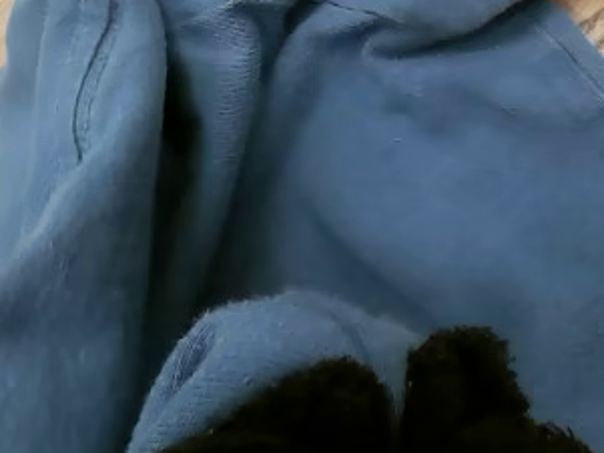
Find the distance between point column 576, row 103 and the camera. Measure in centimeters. 13.8cm
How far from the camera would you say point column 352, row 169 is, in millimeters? 153mm
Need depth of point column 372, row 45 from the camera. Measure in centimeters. 15.3cm
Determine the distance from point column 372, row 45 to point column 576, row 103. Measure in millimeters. 47mm
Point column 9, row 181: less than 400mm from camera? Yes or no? Yes
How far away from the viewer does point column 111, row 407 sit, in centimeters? 12.6cm
